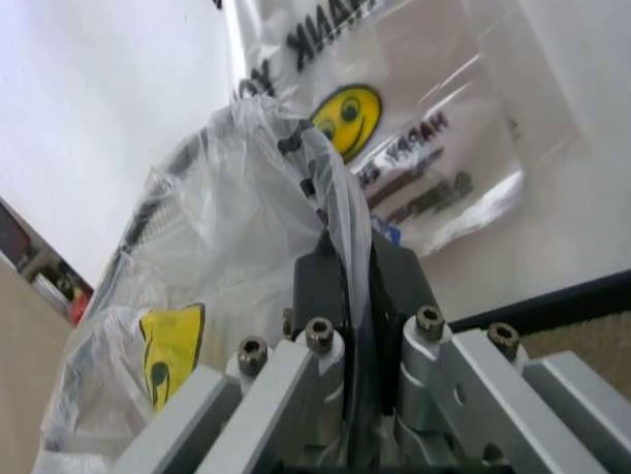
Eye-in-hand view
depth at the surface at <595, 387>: 2.6 in
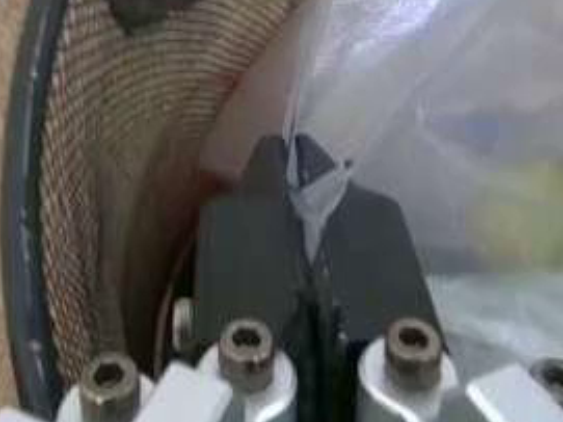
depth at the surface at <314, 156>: 5.5 in
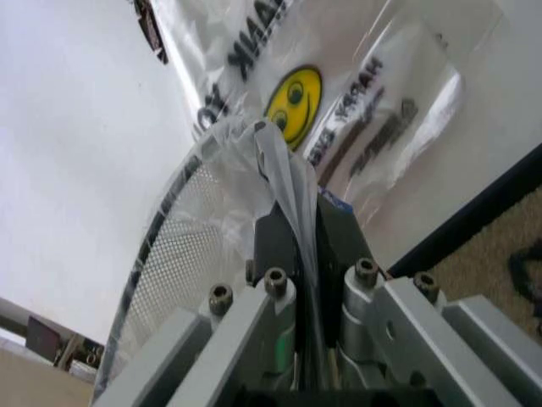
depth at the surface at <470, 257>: 18.5 in
